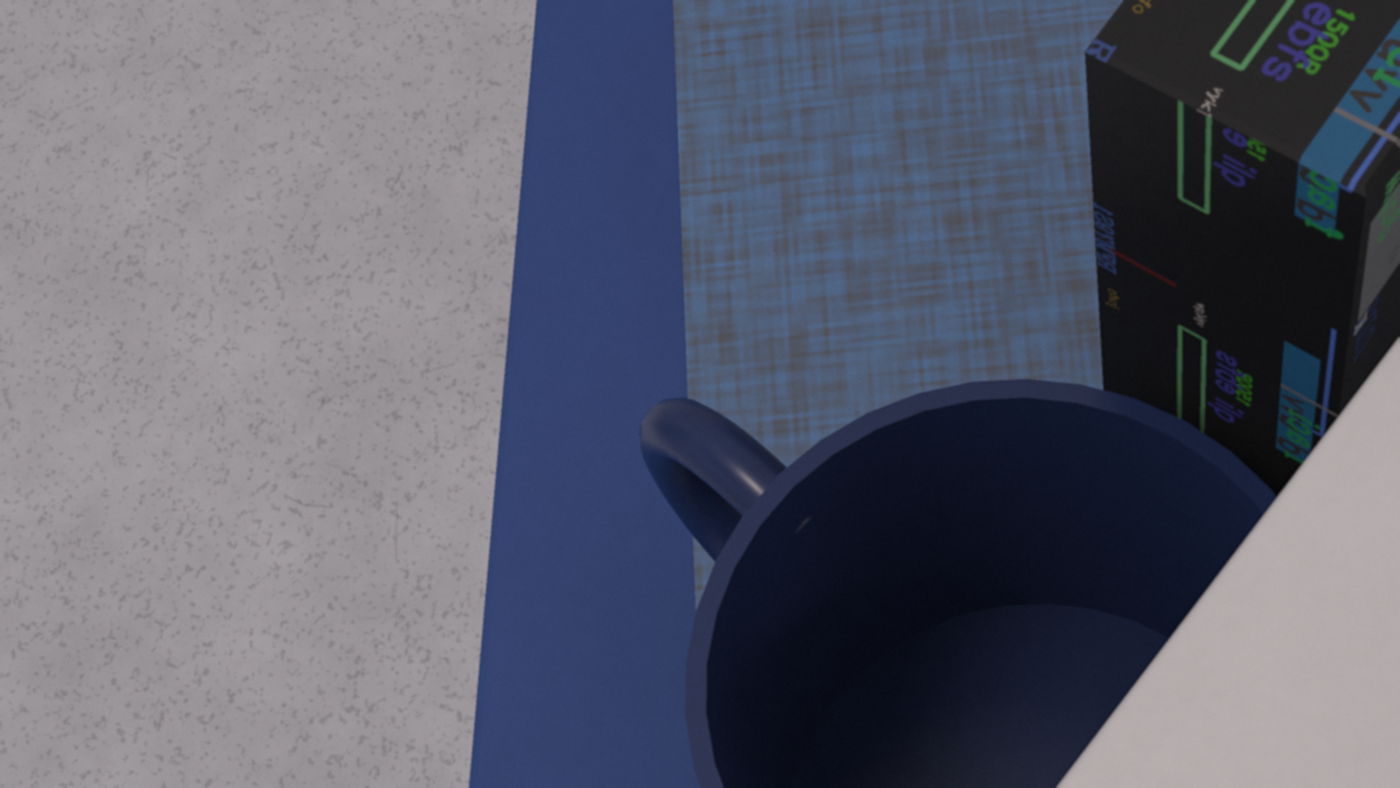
The image puts the mug at pixel (x=939, y=581) at a depth of 459 mm.
In this image, the depth of pixel (x=784, y=573) is roughly 416 mm.
Looking through the camera, pixel (x=1220, y=461) is about 390 mm away.
Seen from the camera, pixel (x=1133, y=713) lies at a depth of 189 mm.
Pixel (x=1339, y=514) sits 193 mm from the camera.
The distance from the camera to pixel (x=1169, y=76) is 324 mm.
Given pixel (x=599, y=539) and pixel (x=1360, y=345), the farther one from the lens is pixel (x=599, y=539).
